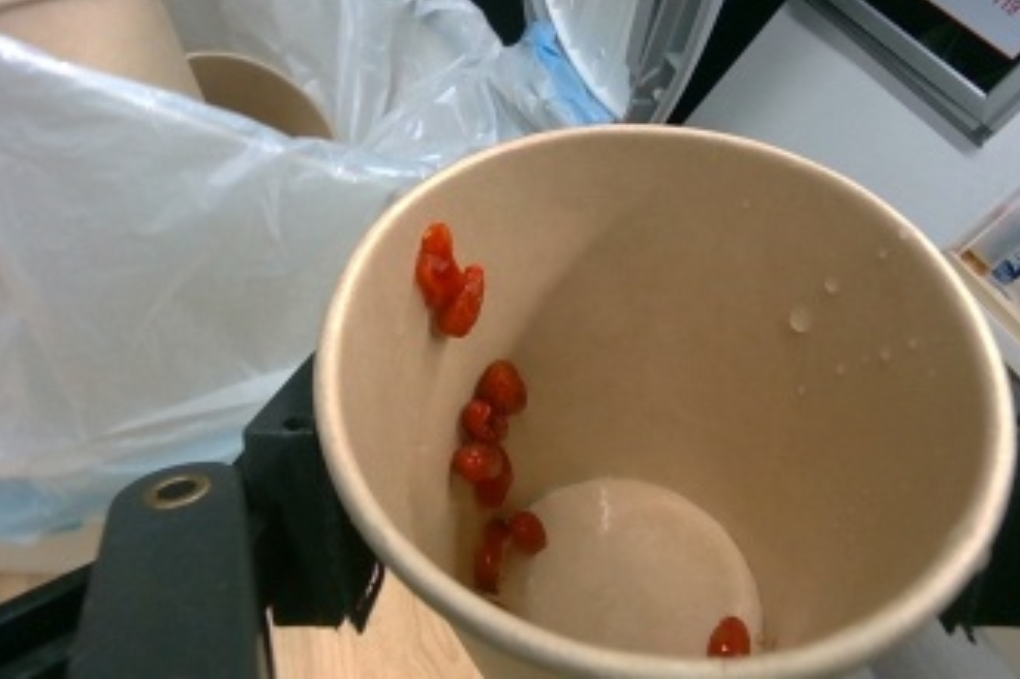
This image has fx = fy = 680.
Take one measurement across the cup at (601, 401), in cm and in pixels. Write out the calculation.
Real size ≈ 6.9 cm
Opposite edges: (317, 401), (1009, 401)
Size in the image = 1009 - 317 = 692 px
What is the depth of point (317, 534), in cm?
7.1
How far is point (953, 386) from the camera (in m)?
0.075
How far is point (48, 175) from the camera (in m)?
0.138
